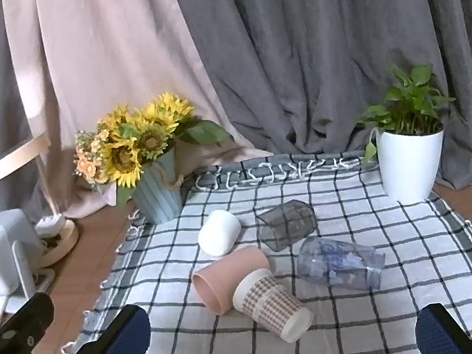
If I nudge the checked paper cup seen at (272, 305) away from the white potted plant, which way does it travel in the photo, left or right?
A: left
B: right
A
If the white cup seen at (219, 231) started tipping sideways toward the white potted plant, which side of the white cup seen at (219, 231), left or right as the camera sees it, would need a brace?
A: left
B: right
B
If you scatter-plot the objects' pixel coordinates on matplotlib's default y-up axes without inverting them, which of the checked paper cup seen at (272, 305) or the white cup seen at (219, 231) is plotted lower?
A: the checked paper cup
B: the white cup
B
